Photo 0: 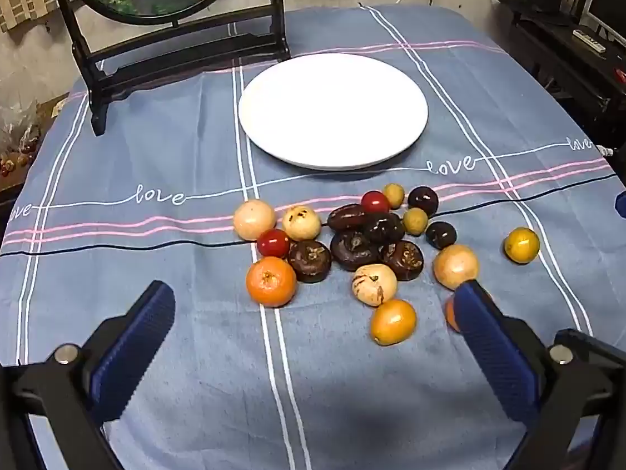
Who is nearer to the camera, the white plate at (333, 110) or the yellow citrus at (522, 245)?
the yellow citrus
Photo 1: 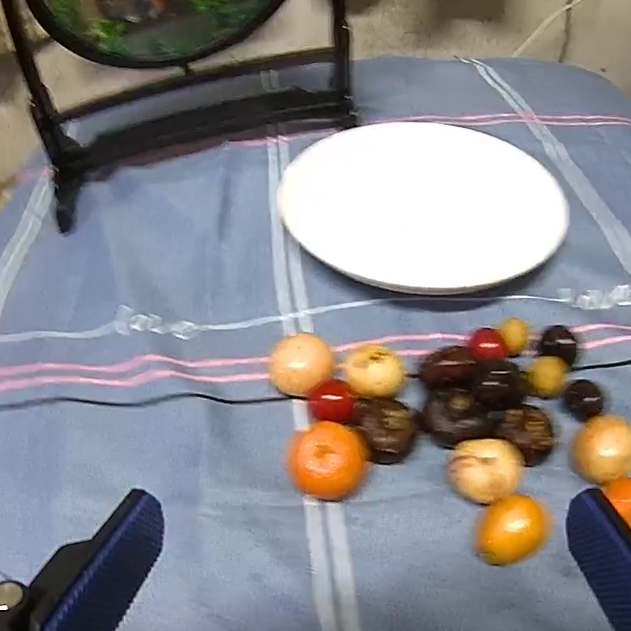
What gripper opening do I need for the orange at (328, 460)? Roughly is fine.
roughly 5 centimeters
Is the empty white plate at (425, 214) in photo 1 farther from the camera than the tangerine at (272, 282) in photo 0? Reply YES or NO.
YES
